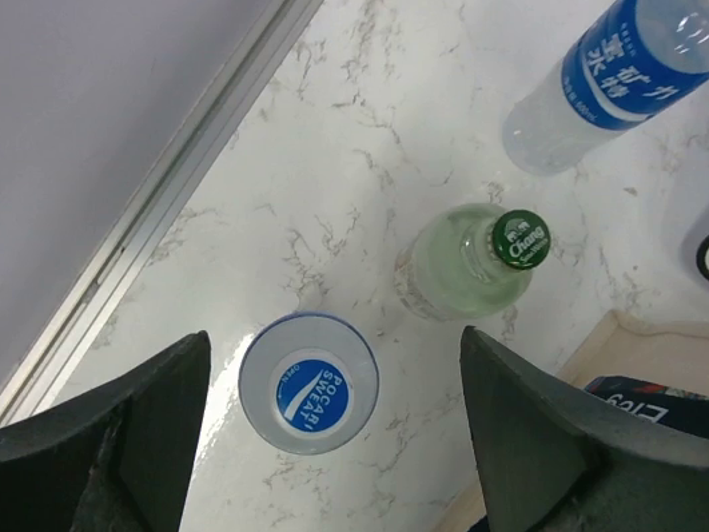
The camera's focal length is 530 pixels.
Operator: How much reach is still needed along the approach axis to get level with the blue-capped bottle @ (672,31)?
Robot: 6.6 in.
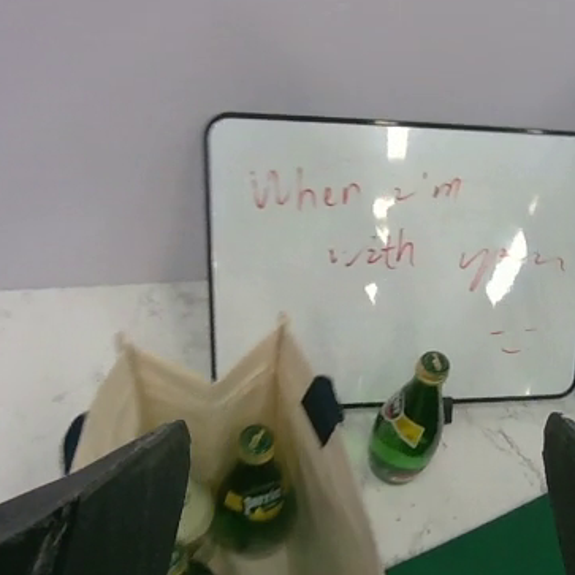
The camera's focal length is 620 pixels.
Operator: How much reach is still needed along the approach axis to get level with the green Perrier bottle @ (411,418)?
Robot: 9.4 in.
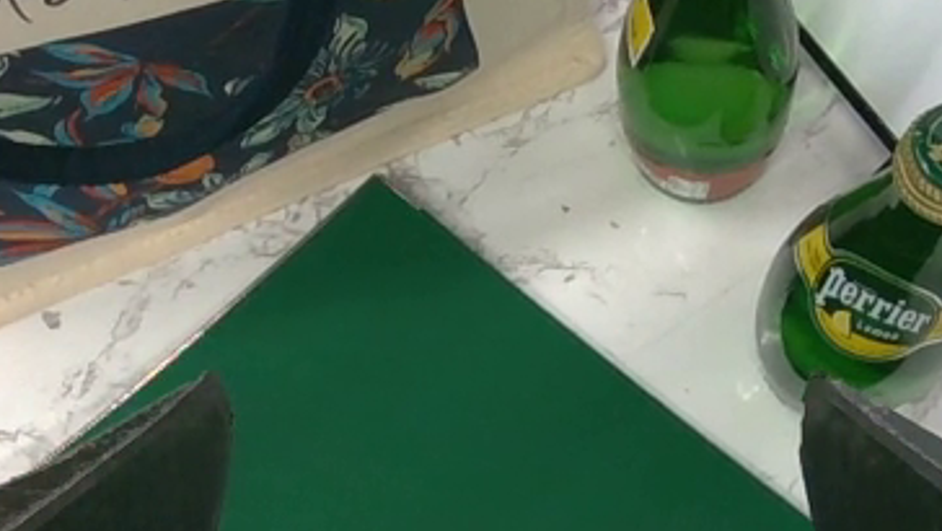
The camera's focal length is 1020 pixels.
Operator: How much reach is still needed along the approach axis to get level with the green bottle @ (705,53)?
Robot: 7.7 in.
